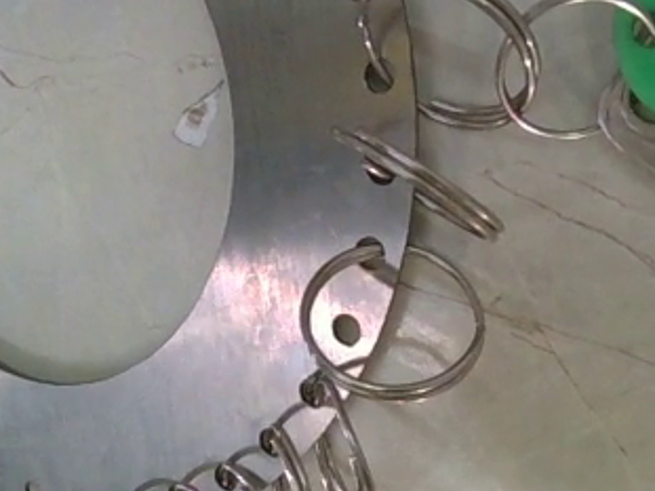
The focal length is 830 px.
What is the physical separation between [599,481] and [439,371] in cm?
2.5

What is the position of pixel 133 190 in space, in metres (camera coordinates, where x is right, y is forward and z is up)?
(-0.030, 0.130, 0.008)

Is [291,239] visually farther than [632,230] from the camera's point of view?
Yes

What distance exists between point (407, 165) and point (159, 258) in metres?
0.04

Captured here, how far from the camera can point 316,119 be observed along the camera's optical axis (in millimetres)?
112

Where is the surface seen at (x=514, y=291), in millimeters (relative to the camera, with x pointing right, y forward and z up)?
(24, 104, -6)

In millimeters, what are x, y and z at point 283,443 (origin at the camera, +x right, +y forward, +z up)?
(-7, 125, -30)

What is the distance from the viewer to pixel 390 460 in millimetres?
118

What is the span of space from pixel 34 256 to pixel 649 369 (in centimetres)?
10.1

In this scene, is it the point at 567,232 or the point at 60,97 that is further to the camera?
the point at 60,97

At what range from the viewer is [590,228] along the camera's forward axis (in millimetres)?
98

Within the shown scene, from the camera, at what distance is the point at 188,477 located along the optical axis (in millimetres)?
137

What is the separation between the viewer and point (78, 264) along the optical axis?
0.456ft

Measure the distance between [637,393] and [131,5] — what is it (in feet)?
0.29

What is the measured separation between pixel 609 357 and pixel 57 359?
0.09m

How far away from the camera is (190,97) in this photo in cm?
12.1

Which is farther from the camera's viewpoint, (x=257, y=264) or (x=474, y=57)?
(x=257, y=264)

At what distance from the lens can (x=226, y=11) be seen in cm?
11.6

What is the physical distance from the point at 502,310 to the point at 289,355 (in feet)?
0.11

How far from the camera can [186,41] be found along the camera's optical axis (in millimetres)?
120

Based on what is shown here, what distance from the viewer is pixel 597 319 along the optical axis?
100 mm
